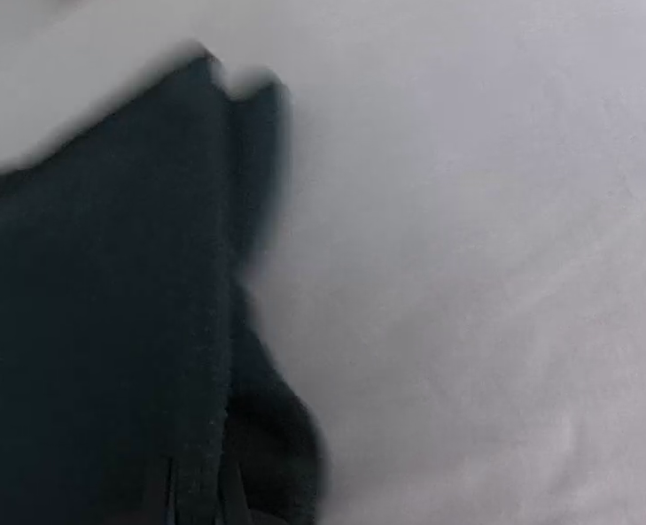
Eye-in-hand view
Prompt: Looking at this photo, what's the depth of pixel (623, 71)?
A) 23.2 centimeters B) 32.6 centimeters C) 45.9 centimeters D) 64.6 centimeters
Response: A

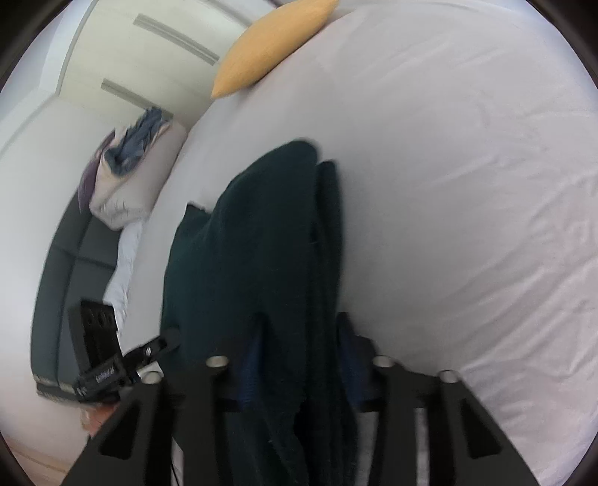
Prompt: Looking at this photo, what's the depth of pixel (399, 105)?
A) 2.3 centimeters B) 10.7 centimeters C) 5.0 centimeters
Response: B

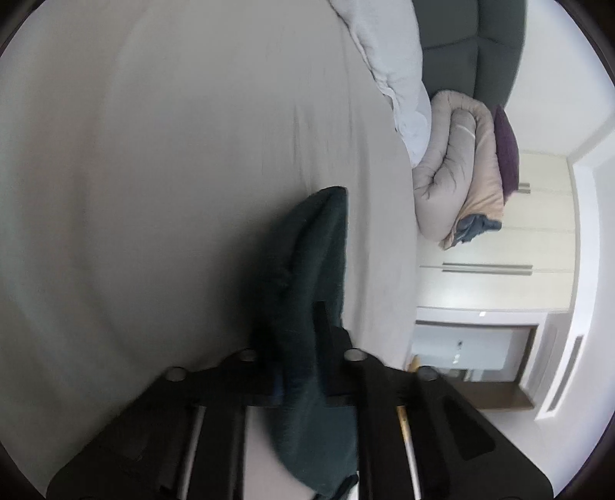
Prompt: Looking at this photo, what's the depth of pixel (438, 265)?
A) 211.9 centimeters B) 354.8 centimeters
Response: A

